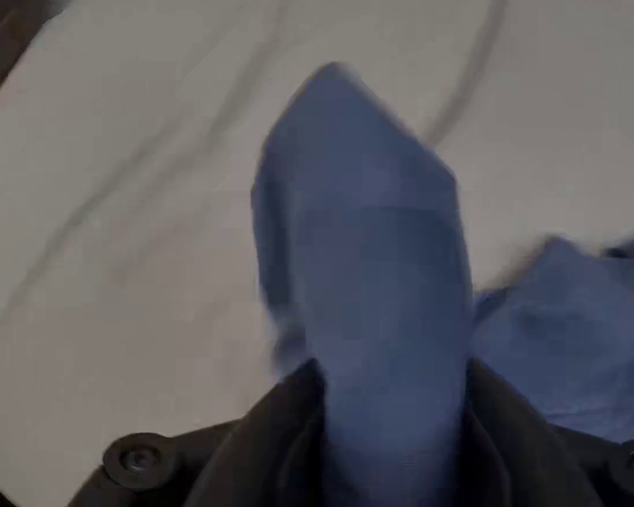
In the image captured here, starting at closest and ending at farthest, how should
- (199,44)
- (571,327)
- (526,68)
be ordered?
(571,327)
(526,68)
(199,44)

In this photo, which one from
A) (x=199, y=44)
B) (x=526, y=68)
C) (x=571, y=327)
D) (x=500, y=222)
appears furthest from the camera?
(x=199, y=44)

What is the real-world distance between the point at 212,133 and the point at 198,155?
0.090 feet

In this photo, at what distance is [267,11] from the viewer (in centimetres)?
37.1

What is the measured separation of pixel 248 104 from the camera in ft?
0.99

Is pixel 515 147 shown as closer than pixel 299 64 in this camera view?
Yes

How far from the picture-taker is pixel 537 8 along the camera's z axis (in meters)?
0.29

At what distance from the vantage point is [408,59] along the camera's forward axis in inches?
11.34

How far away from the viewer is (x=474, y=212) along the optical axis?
0.22m

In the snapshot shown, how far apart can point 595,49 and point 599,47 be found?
1.3 cm

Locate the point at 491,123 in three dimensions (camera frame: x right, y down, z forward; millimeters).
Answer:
(152, -113, 246)

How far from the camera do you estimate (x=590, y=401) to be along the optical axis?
0.380 feet

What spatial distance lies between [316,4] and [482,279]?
1.311 ft

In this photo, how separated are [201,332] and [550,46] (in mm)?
466

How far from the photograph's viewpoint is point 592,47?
255mm

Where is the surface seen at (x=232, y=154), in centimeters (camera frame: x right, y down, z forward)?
(-7.8, -8.5, 28.3)

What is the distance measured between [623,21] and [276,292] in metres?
0.62

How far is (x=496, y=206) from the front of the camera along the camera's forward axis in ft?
0.72

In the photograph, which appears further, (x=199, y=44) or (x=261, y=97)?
(x=199, y=44)

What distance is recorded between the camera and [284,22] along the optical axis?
35.2 centimetres

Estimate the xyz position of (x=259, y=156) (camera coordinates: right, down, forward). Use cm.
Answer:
(-5.2, -8.0, 27.4)

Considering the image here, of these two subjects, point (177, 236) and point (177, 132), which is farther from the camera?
point (177, 132)

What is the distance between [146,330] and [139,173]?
154 millimetres
